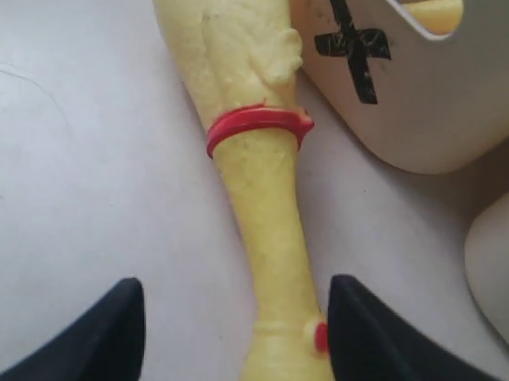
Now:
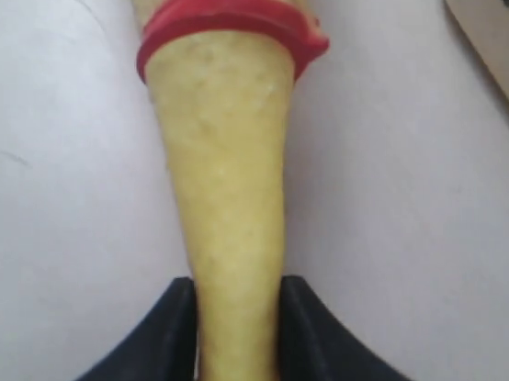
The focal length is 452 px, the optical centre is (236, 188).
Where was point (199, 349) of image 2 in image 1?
moved
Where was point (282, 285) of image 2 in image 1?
on the gripper
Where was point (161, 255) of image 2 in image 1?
[107, 248]
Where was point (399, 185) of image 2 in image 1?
hidden
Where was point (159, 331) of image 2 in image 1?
on the gripper
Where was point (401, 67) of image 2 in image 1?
hidden
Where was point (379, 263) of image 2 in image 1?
hidden
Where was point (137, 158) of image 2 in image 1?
[79, 183]
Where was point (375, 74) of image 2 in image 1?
hidden
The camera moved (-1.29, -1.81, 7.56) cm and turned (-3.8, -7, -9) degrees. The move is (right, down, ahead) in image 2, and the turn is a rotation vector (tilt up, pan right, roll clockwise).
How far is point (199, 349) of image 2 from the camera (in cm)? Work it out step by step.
Match in image 1: it moved, so can't triangulate
Depth ≈ 10.6 cm
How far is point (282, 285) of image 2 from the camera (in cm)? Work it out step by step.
Match in image 1: it moves with the camera, so can't triangulate
Depth ≈ 10.9 cm
